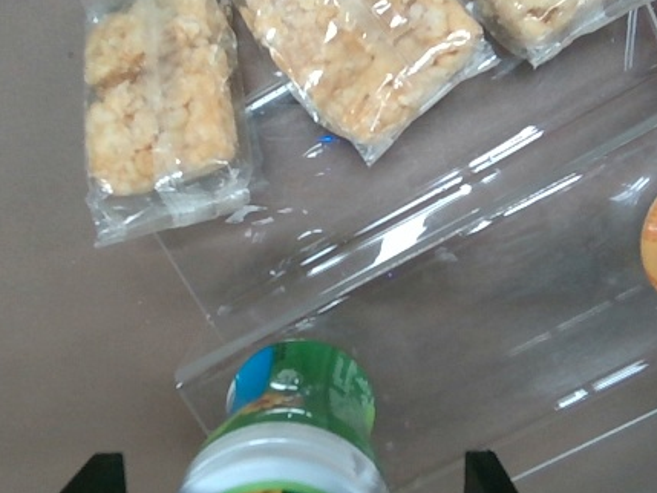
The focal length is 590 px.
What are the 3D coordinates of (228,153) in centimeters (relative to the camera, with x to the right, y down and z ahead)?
(-3.9, -3.6, 23.2)

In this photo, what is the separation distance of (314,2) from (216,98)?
57mm

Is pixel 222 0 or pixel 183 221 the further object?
pixel 222 0

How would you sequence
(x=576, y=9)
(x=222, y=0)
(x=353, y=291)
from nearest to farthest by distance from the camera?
(x=576, y=9), (x=222, y=0), (x=353, y=291)

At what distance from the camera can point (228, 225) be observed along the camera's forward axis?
0.290m

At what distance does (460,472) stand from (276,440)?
0.208 meters

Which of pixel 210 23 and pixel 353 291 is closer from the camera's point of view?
pixel 210 23

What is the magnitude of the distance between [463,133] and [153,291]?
0.560 feet

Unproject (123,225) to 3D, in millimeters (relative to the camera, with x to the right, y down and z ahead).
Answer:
(-82, -8, 238)

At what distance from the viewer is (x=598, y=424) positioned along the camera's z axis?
30.2 centimetres

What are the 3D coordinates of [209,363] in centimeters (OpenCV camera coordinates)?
(-4.3, 4.2, 21.2)

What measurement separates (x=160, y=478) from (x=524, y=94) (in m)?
0.270

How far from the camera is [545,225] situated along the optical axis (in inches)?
10.56

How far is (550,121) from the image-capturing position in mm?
273

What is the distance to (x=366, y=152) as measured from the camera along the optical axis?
0.237 metres

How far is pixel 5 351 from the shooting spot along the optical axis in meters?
0.308

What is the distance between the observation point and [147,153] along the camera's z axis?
0.234 meters

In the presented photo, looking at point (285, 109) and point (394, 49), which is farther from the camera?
point (285, 109)

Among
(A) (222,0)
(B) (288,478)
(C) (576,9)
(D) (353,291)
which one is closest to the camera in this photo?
(B) (288,478)

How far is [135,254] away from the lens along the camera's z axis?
29.7cm

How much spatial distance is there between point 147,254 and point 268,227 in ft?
0.207

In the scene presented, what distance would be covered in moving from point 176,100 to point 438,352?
17.3 cm

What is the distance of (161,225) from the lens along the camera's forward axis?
237mm
